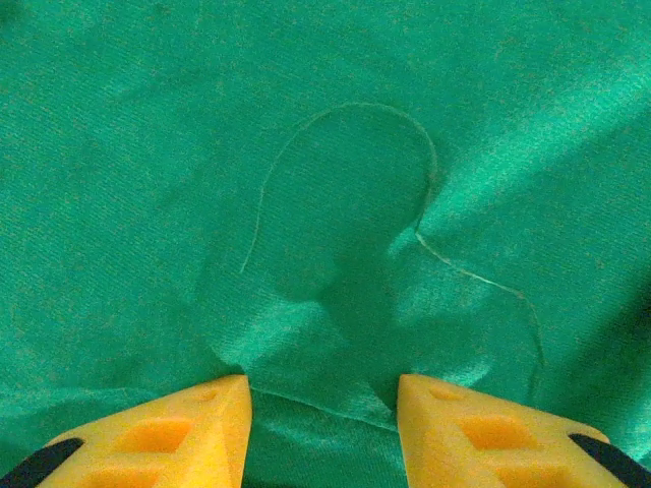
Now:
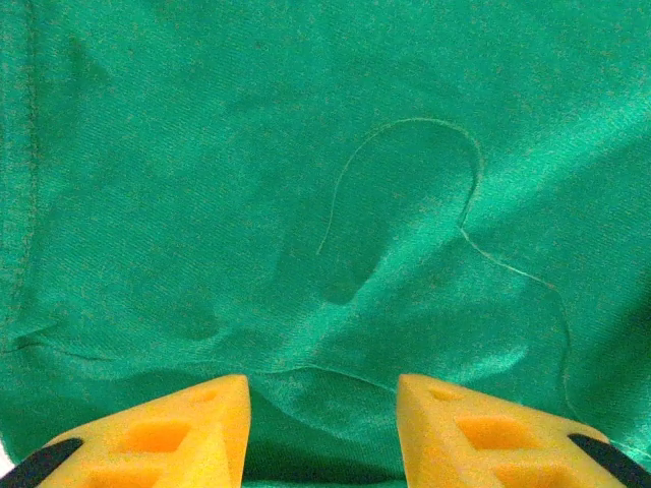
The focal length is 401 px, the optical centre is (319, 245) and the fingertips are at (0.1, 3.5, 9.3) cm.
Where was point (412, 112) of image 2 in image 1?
[352, 95]
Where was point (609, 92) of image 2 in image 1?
[595, 67]
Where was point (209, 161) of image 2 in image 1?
[108, 158]
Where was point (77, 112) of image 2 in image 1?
out of view
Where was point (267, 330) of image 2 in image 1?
[193, 354]
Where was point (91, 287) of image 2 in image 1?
out of view
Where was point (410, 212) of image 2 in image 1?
[352, 216]
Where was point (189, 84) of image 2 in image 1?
[80, 63]
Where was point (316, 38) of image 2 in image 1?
[234, 0]
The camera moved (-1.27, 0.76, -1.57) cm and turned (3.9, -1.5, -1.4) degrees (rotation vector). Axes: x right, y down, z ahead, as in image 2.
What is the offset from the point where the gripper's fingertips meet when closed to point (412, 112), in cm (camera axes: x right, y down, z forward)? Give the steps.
Same point in image 1: (352, 95)
Lens distortion: small
With the camera's turn undone = (352, 95) rotated by (-3.9, 1.5, 1.4) degrees = (365, 126)
Shift in x = 365 − 412 = -47 px
Pixels from centre = 365 − 319 = 46 px
Depth = (focal length × move right − pixels from centre × move ahead) / shift = (401 × (-1.27) − 46 × (-1.57)) / (-47) = (-509.27 − (-72.22)) / (-47) = -437.05 / (-47) = 9.3 cm
Right of the camera = (x − centre x) × depth / focal length = (412 − 319) × 9.3 / 401 = 2.2 cm
Down from the camera = (y − centre y) × depth / focal length = (112 − 245) × 9.3 / 401 = -3.1 cm
From the fingertips = (right, down, depth) − fingertips = (2.2, -3.1, 9.3) − (0.1, 3.5, 9.3) = (2.1, -6.6, 0.0) cm
Would closing now pinch that exact spot? no
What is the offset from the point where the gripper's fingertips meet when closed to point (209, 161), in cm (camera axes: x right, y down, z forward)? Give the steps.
Same point in image 1: (108, 158)
Lens distortion: small
With the camera's turn undone = (108, 158) rotated by (-3.9, 1.5, 1.4) degrees = (126, 182)
Shift in x = 126 − 209 = -83 px
Pixels from centre = 126 − 319 = -193 px
Depth = (focal length × move right − pixels from centre × move ahead) / shift = (401 × (-1.27) − (-193) × (-1.57)) / (-83) = (-509.27 − 303.01) / (-83) = -812.28 / (-83) = 9.8 cm
Right of the camera = (x − centre x) × depth / focal length = (209 − 319) × 9.8 / 401 = -2.7 cm
Down from the camera = (y − centre y) × depth / focal length = (161 − 245) × 9.8 / 401 = -2.1 cm
From the fingertips = (right, down, depth) − fingertips = (-2.7, -2.1, 9.8) − (0.1, 3.5, 9.3) = (-2.8, -5.6, 0.5) cm
Would closing now pinch that exact spot? no
